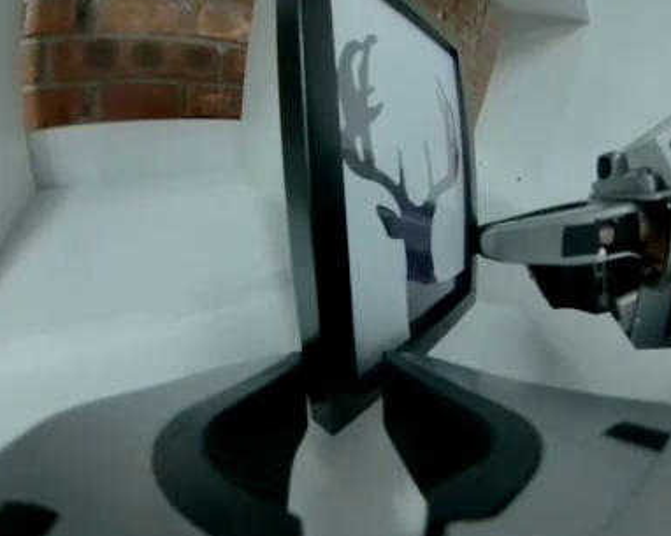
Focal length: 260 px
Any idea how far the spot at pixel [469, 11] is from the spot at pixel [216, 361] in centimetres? roughly 94.4cm
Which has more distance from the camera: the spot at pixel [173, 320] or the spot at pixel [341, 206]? the spot at pixel [173, 320]
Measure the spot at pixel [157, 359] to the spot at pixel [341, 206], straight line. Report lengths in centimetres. roughly 12.3cm
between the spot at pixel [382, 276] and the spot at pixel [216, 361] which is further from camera the spot at pixel [216, 361]
